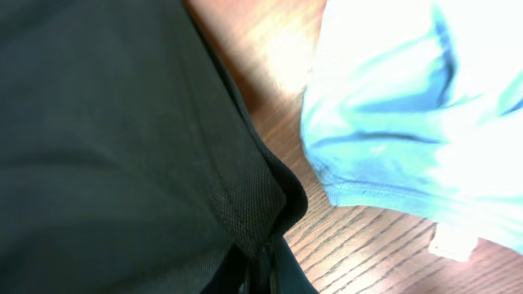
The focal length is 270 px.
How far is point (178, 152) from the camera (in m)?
0.19
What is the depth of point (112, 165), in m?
0.21
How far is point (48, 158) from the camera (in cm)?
22.9
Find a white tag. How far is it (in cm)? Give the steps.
Position in the image: (453, 240)
Opposite edges: (449, 258), (457, 229)
Apparent size = √((457 − 449)² + (258 − 229)²) = 30 px
Actual size ≈ 2.4 cm
Depth = focal length × actual size ÷ apparent size = 270 × 2.4 ÷ 30 = 21.6 cm
